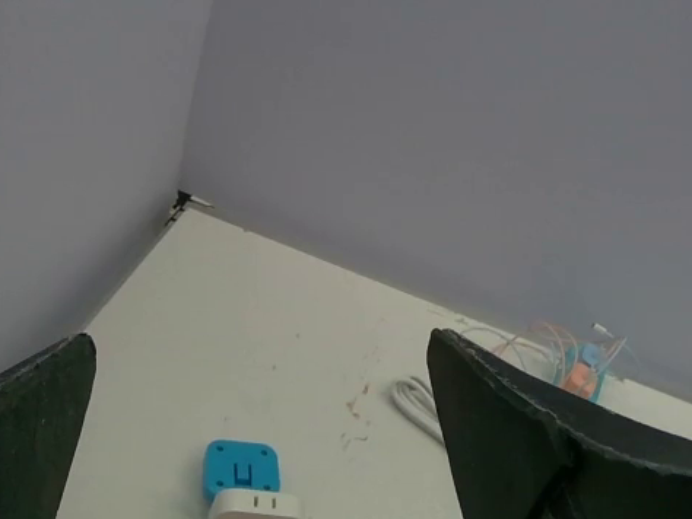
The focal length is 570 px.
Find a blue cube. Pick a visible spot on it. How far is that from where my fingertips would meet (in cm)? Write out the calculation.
Where the fingertips would meet: at (262, 340), depth ~ 14.8 cm
Blue cube: at (238, 471), depth ~ 48.0 cm
Forward = object depth - fingertip depth = 48.0 - 14.8 = 33.2 cm
Right of the fingertips ~ -3.9 cm
Down from the fingertips ~ 16.6 cm
Distance = sqrt(forward**2 + right**2 + down**2) = sqrt(33.2**2 + (-3.9)**2 + 16.6**2) = 37.3 cm
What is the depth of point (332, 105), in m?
0.72
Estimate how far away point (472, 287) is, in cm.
80.9
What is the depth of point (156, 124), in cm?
68.4
